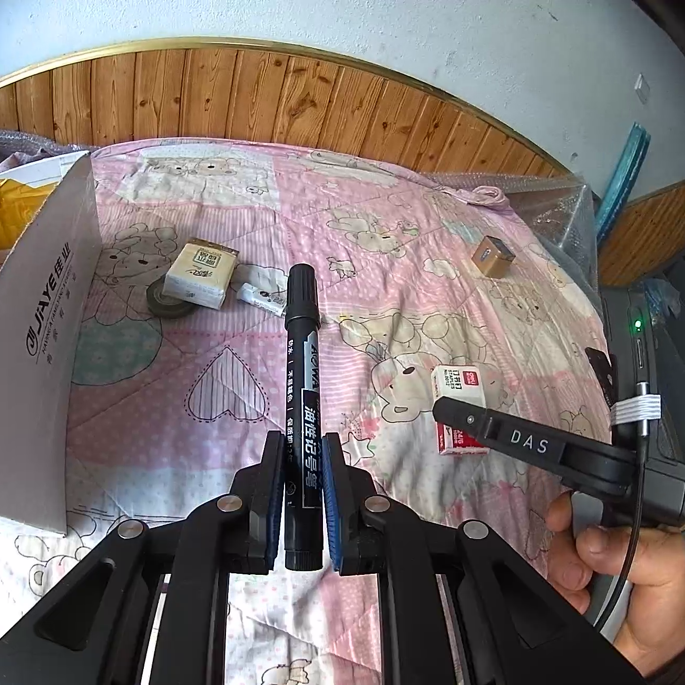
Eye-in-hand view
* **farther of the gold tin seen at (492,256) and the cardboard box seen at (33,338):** gold tin
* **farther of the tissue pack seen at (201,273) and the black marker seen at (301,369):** tissue pack
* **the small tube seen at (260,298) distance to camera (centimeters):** 29.5
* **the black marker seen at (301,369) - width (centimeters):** 1.3
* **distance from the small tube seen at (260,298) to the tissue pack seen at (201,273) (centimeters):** 6.0
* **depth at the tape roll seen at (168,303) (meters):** 0.269
